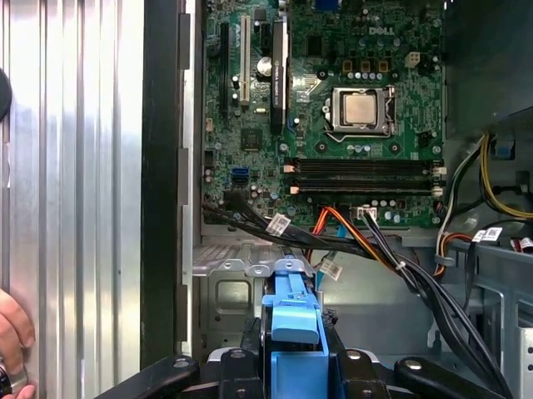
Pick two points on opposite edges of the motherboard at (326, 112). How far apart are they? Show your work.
Actual span ≈ 24.6 cm
Edges: (205, 111), (442, 114)
Span in pixels = sqrt((442 - 205)^2 + (114 - 111)^2) = 237 px
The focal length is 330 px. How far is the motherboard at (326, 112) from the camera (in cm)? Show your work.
Distance from the camera = focal length * actual span / span in pixels = 330 * 24.6 / 237 = 34.3 cm
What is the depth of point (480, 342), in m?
0.24
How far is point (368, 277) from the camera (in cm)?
35.5
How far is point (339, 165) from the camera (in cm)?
33.1
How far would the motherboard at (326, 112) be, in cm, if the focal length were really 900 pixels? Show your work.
Distance from the camera = focal length * actual span / span in pixels = 900 * 24.6 / 237 = 93.4 cm
